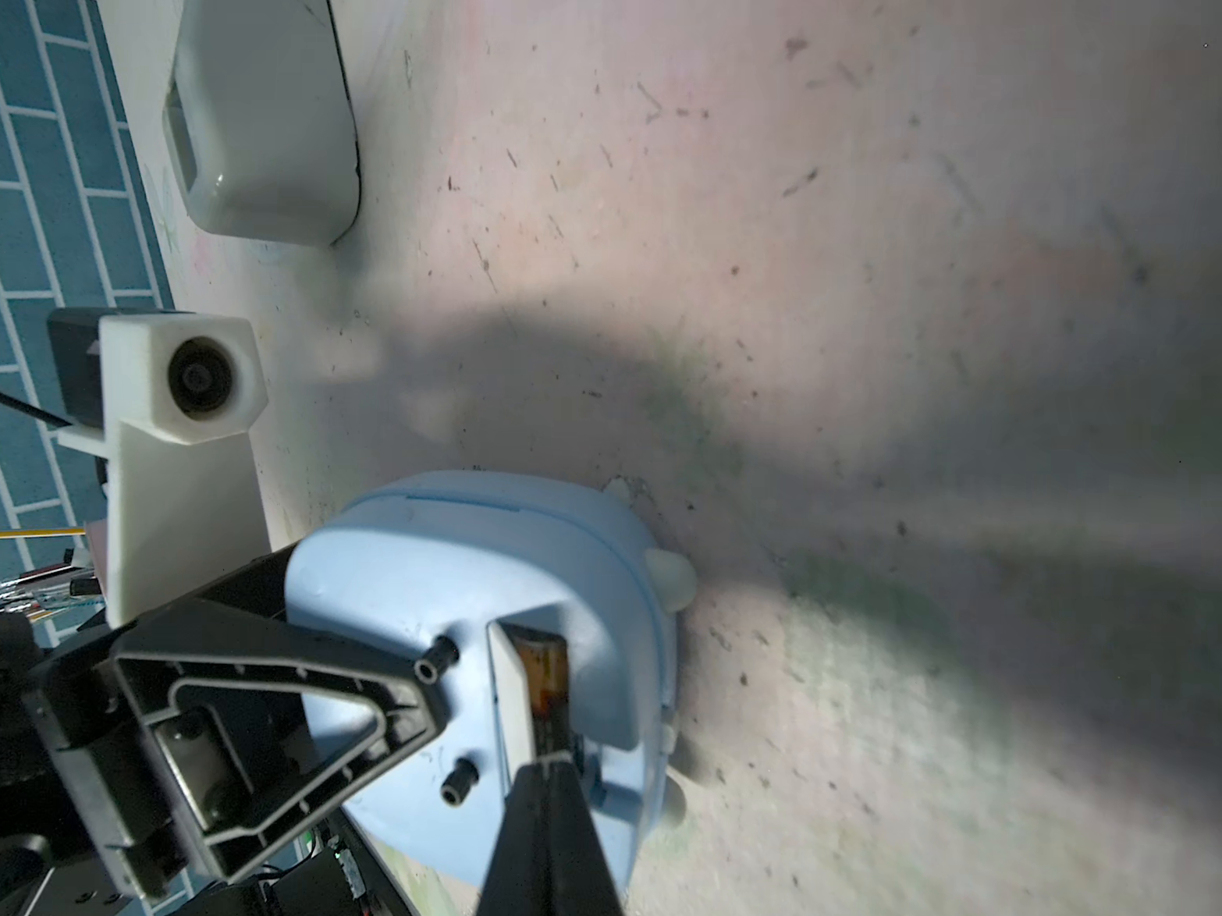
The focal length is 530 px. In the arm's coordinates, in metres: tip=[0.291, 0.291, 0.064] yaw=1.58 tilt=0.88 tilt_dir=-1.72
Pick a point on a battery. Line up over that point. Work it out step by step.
Battery: at (552, 690)
Going straight down, the gripper lands at: (600, 740)
Gap right in the picture ≈ -0.006 m
Gap up in the picture ≈ 0.011 m
Picture right, in the arm's axes = (cos(yaw), sin(yaw)) = (cos(1.58), sin(1.58)) = (-0.009, 1.000)
Picture up, in the arm's axes = (-sin(yaw), cos(yaw)) = (-1.000, -0.009)
Move = gap right * picture right + gap up * picture up = -0.006 * (-0.009, 1.000) + 0.011 * (-1.000, -0.009) = (-0.011, -0.006) m
Goal = tip + move = (0.291, 0.291) + (-0.011, -0.006) = (0.280, 0.285) m
Length of the move = sqrt((-0.011)^2 + (-0.006)^2) = 0.013 m
Already lined up (within 0.02 m)? 0.013 < 0.02, so yes
